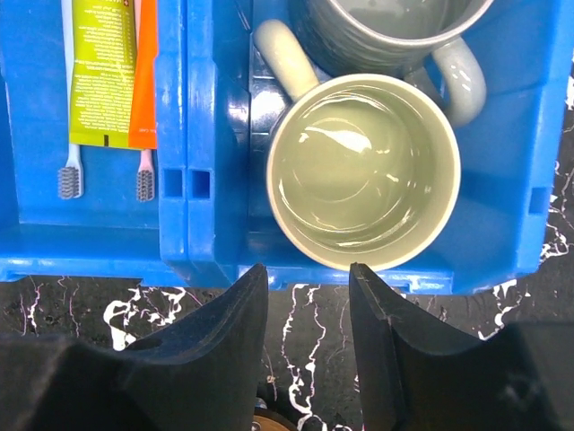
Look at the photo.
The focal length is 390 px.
Prompt: Of the point at x=499, y=109 and the point at x=345, y=241, which lies nearer to the camera?
A: the point at x=345, y=241
B: the point at x=499, y=109
Response: B

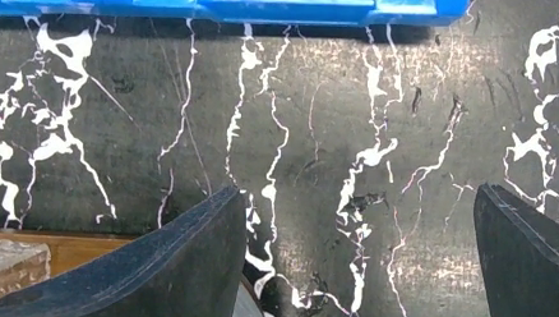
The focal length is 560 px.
Prompt: Of the point at x=543, y=225 and the point at x=275, y=160, which lies nearer to the camera?
A: the point at x=543, y=225
B: the point at x=275, y=160
Response: A

